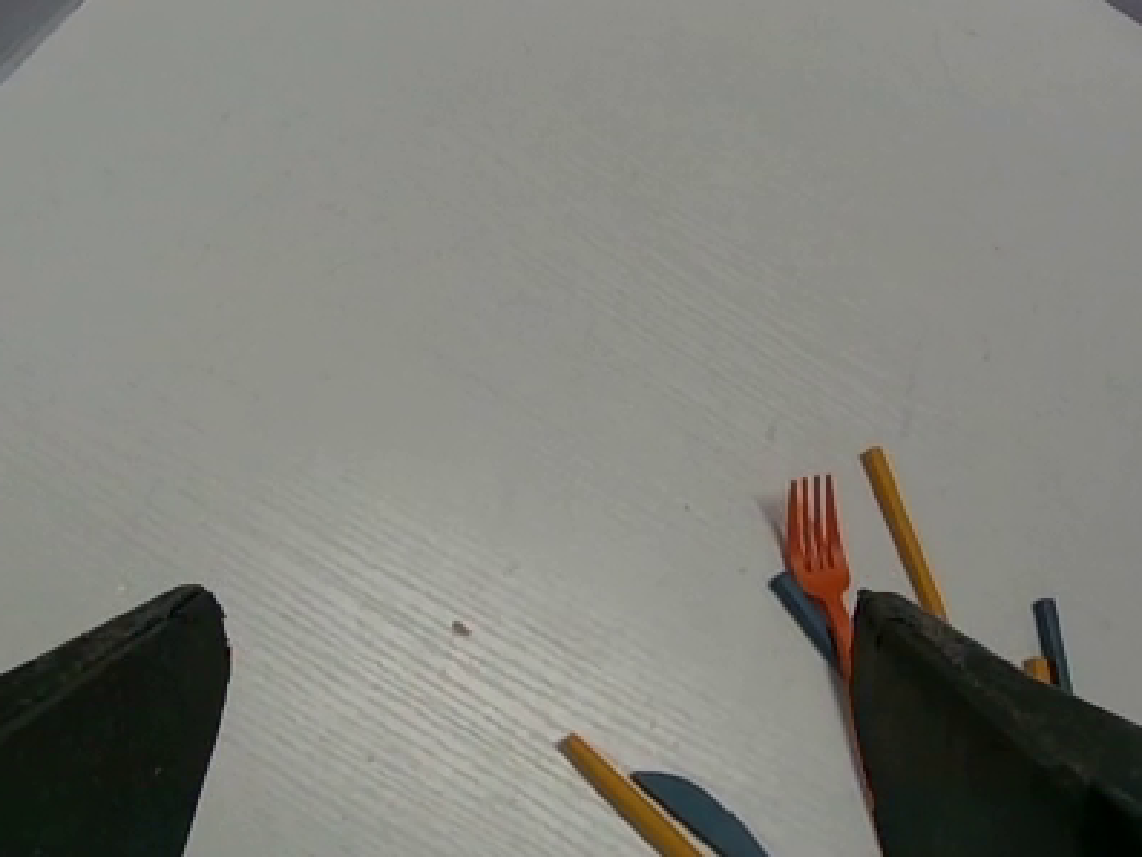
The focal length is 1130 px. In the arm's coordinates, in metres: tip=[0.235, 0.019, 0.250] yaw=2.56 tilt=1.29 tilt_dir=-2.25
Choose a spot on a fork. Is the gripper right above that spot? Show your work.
Fork: pixel (815, 550)
Spot straight below the gripper: (326, 809)
Gap right in the picture ≈ 0.180 m
Gap up in the picture ≈ 0.104 m
Picture right, in the arm's axes = (cos(yaw), sin(yaw)) = (cos(2.56), sin(2.56)) = (-0.836, 0.549)
Picture up, in the arm's axes = (-sin(yaw), cos(yaw)) = (-0.549, -0.836)
Move = gap right · picture right + gap up · picture up = 0.180 · (-0.836, 0.549) + 0.104 · (-0.549, -0.836) = (-0.208, 0.012) m
Goal = tip + move = (0.235, 0.019) + (-0.208, 0.012) = (0.027, 0.031) m
Distance to move = √((-0.208)² + 0.012²) = 0.208 m
Lined up (within 0.02 m)? 0.208 ≥ 0.02, so no
